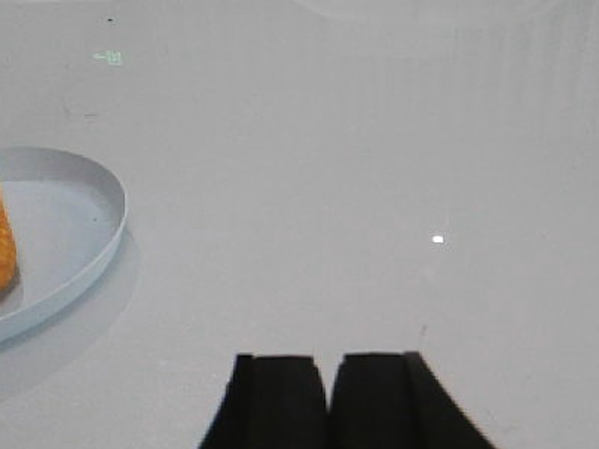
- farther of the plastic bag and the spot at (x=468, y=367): Not in this picture.
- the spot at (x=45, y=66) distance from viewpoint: 0.639 m.
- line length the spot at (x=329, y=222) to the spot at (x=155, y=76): 0.262 m.
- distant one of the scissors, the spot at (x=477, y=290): Not in the image.
